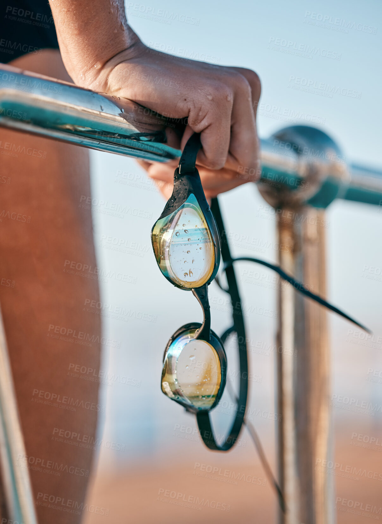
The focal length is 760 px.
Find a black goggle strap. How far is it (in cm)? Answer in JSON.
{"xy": [242, 349], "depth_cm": 58.3}
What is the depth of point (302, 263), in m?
0.741
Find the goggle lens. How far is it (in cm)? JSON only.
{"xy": [185, 246], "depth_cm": 49.4}
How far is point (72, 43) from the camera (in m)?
0.558
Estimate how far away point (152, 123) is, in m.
0.547
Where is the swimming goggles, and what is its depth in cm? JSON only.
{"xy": [193, 272], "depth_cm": 49.7}
